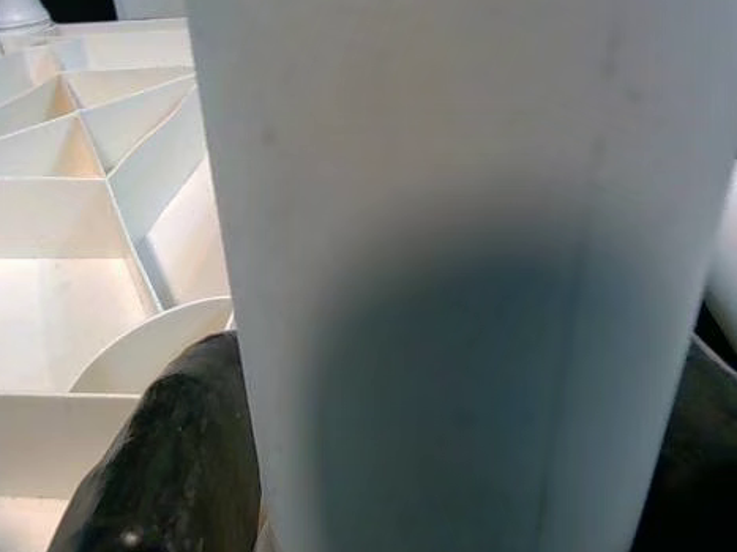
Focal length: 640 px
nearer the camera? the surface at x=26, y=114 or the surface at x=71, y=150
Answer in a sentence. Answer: Checking the surface at x=26, y=114 against the surface at x=71, y=150, the one with less depth is the surface at x=71, y=150.
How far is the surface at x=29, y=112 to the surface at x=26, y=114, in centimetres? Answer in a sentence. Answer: The straight-line distance between the surface at x=29, y=112 and the surface at x=26, y=114 is 0.4 centimeters.
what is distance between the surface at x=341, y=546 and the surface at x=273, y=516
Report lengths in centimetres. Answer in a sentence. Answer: The direct distance between the surface at x=341, y=546 and the surface at x=273, y=516 works out to 0.8 centimeters.
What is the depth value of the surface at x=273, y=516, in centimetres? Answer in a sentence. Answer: By my estimate, the surface at x=273, y=516 is 6.3 centimeters from the camera.
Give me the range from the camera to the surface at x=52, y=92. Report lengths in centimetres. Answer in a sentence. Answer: Seen from the camera, the surface at x=52, y=92 lies at a depth of 39.3 centimeters.
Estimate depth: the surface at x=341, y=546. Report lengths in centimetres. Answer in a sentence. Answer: In camera coordinates, the surface at x=341, y=546 has a depth of 5.8 centimeters.
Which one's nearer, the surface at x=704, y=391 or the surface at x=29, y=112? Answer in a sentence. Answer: In the comparison between the surface at x=704, y=391 and the surface at x=29, y=112, the closer to the camera is the surface at x=704, y=391.
